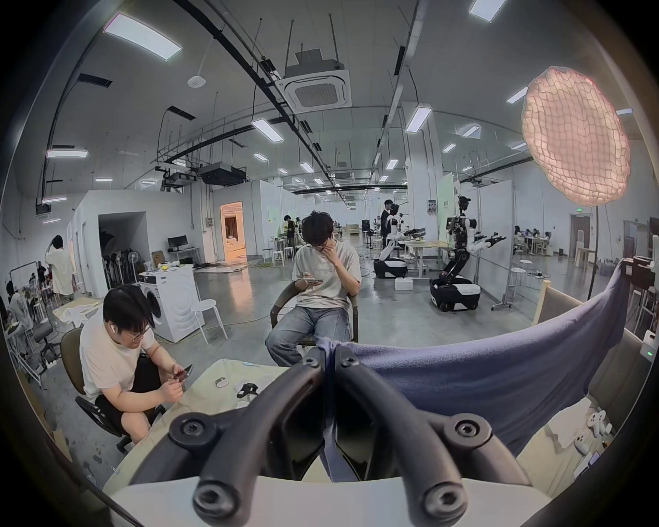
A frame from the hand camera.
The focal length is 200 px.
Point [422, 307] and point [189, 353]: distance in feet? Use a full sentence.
Point [189, 353] lies at a distance from point [422, 307] of about 9.8 ft.

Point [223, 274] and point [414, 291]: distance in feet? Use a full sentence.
Point [414, 291] lies at a distance from point [223, 274] of about 16.3 ft.

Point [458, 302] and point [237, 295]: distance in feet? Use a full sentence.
Point [237, 295] lies at a distance from point [458, 302] of about 12.0 ft.

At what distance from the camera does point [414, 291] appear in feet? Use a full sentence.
The camera is separated from point [414, 291] by 10.3 ft.

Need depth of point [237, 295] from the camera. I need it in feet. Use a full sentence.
Along the camera's viewing axis, point [237, 295] is 11.3 ft out.

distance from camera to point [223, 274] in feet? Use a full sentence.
The range from the camera to point [223, 274] is 16.9 ft.

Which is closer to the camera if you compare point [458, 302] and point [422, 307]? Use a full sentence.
In the depth comparison of point [458, 302] and point [422, 307], the closer one is point [458, 302].

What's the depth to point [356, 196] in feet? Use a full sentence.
Point [356, 196] lies at roughly 23.0 ft from the camera.

